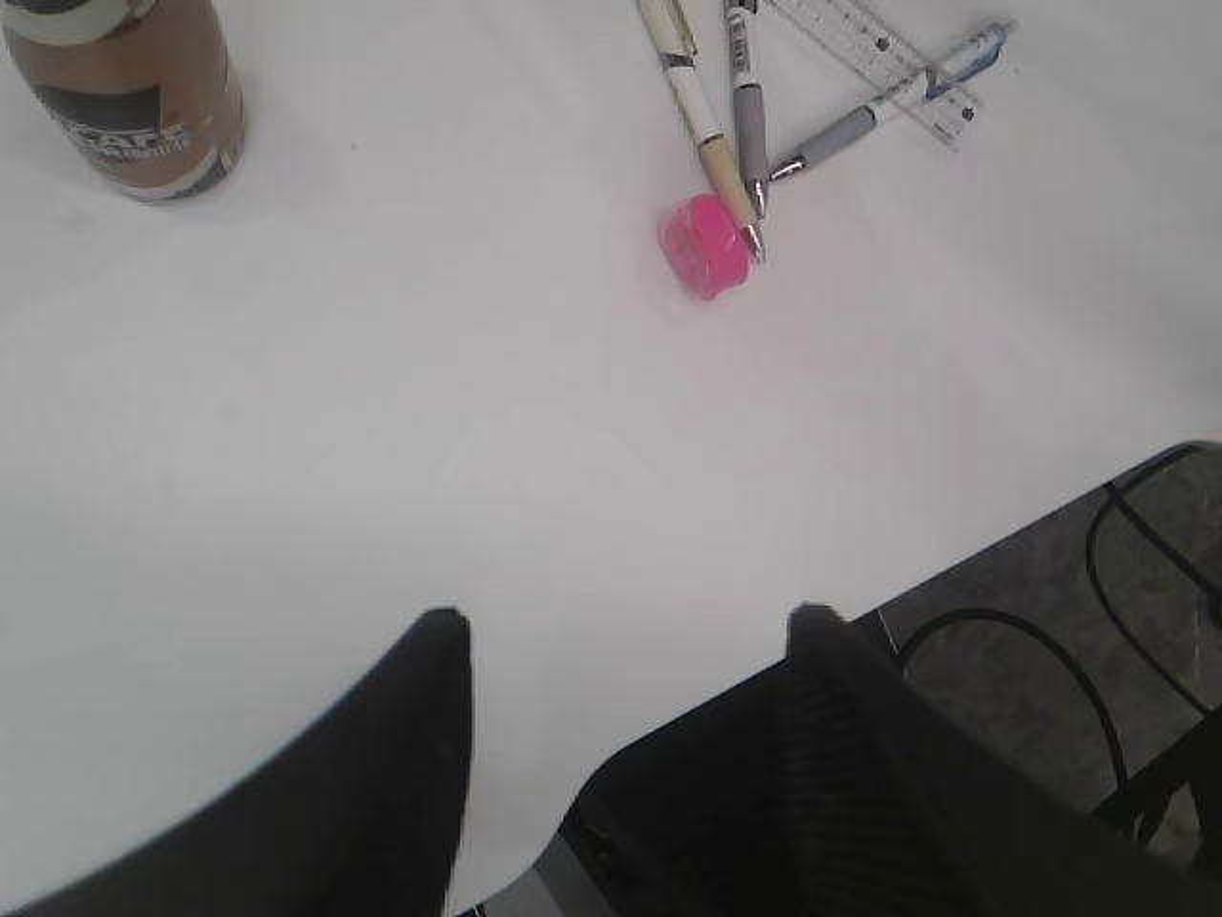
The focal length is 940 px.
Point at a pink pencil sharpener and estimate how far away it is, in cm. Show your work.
Location: (705, 245)
Endpoints: (681, 204), (730, 288)
Span in the image = sqrt((730 - 681)^2 + (288 - 204)^2) = 97 px
Physical span: about 3.8 cm
Distance = focal length * physical span / span in the image = 940 * 3.8 / 97 = 36.8 cm
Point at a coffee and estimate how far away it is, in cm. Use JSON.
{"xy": [123, 88], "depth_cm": 26.1}
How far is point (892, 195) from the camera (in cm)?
41.9
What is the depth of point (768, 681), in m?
0.389
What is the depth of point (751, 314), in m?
0.398
